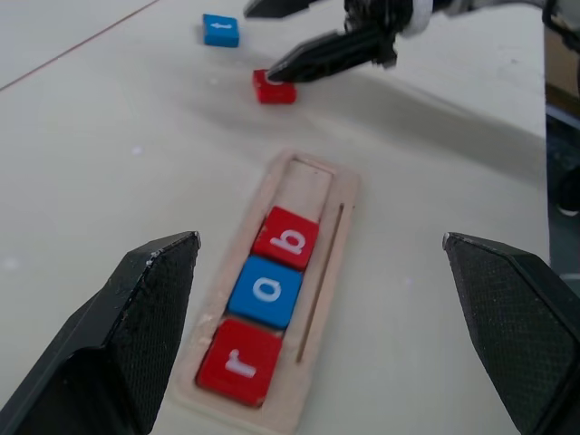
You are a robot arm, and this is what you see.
**Is pixel 236,51 nearer to the camera than pixel 521,111, or the other way round?**
pixel 236,51

**Work out how far the blue block near 222,30 is from pixel 521,111. No need to be exact. Write numbers in words.**
twenty-nine centimetres

**Could you estimate how far the blue block near 222,30 is from the camera? No need to be exact. Write numbers in words.**
twenty-nine centimetres

